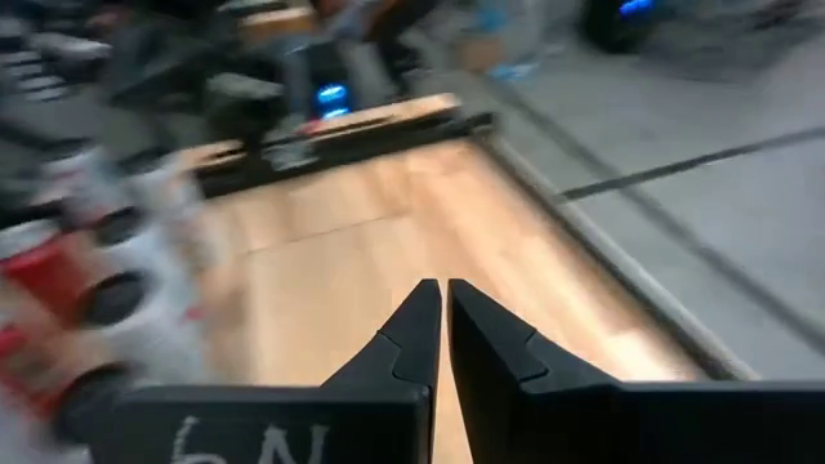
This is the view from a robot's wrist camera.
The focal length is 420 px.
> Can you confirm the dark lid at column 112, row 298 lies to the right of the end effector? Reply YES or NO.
NO.
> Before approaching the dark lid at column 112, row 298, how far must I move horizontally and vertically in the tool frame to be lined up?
23.7 centimetres left / 10.5 centimetres down.
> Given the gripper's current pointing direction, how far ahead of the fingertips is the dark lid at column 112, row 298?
Approximately 18.1 centimetres.
